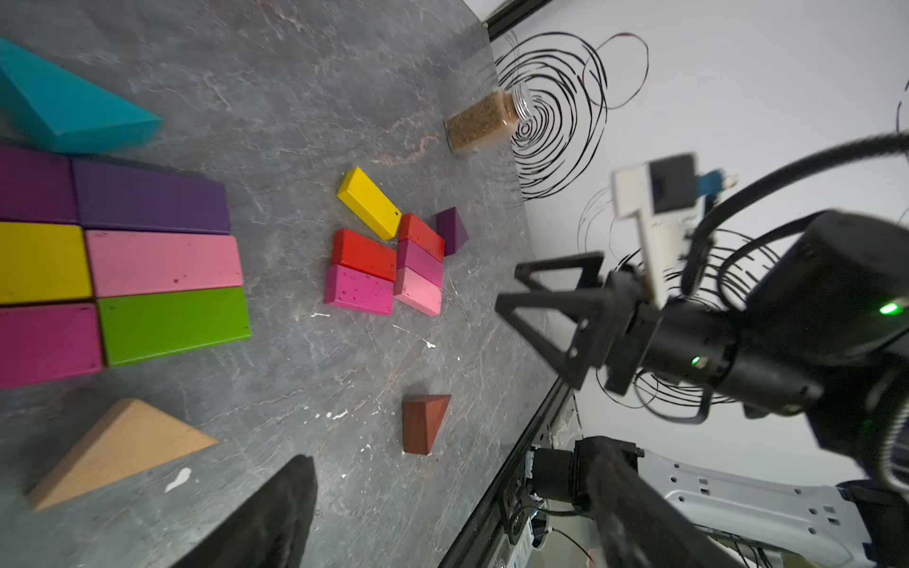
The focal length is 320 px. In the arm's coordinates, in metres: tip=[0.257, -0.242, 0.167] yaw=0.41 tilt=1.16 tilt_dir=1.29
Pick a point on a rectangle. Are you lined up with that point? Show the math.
Rectangle: pixel (123, 265)
Spot straight below the gripper: (219, 436)
Offset right in the image ≈ -0.060 m
Offset up in the image ≈ 0.075 m
Image right, in the arm's axes = (cos(yaw), sin(yaw)) = (cos(0.41), sin(0.41)) = (0.917, 0.399)
Image up, in the arm's axes = (-sin(yaw), cos(yaw)) = (-0.399, 0.917)
Move = offset right * image right + offset up * image up = -0.060 * (0.917, 0.399) + 0.075 * (-0.399, 0.917) = (-0.085, 0.045) m
New position = tip + move = (0.257, -0.242) + (-0.085, 0.045) = (0.172, -0.197) m
Length of the move = sqrt((-0.085)^2 + 0.045^2) = 0.096 m
Lined up (within 0.02 m)? 0.096 >= 0.02, so no
